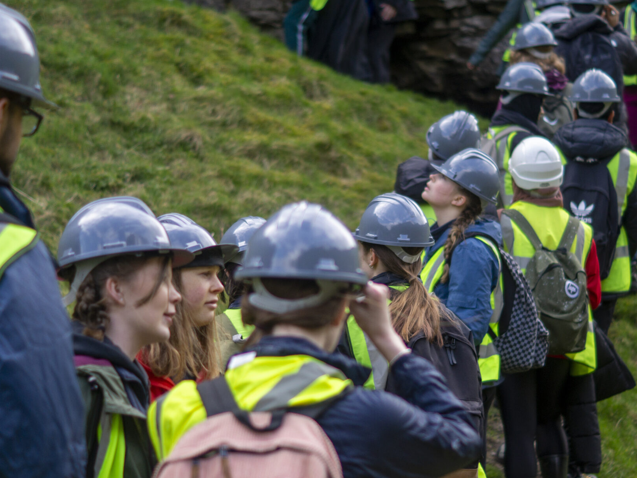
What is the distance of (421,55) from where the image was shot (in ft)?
42.3

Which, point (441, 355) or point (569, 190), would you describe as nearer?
point (441, 355)

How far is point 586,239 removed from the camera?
15.3 feet

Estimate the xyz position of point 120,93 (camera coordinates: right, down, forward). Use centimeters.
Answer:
(-185, -136, 811)

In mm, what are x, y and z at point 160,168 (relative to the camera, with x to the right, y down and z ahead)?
(-1323, -593, 7258)

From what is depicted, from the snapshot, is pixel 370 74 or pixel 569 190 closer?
pixel 569 190

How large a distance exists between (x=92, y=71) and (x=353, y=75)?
3814mm

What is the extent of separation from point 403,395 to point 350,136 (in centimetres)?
721

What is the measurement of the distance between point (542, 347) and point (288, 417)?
2.73 meters

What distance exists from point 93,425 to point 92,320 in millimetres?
374

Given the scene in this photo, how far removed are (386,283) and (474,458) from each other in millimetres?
1437

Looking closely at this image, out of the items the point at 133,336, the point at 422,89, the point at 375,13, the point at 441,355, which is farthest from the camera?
the point at 422,89

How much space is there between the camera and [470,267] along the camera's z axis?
380 centimetres

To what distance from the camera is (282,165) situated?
8108mm

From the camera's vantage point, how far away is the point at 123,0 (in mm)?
9656

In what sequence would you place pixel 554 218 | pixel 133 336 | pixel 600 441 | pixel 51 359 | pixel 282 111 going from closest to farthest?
pixel 51 359 < pixel 133 336 < pixel 554 218 < pixel 600 441 < pixel 282 111

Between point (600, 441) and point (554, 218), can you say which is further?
point (600, 441)

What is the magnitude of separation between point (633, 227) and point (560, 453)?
1806 millimetres

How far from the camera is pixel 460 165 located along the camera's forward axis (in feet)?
13.5

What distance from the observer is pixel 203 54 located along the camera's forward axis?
933 cm

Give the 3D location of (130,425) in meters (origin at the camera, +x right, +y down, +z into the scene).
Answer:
(-0.49, 0.49, 2.25)

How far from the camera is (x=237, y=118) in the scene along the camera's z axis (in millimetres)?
8444

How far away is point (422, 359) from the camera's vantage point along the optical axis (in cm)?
204
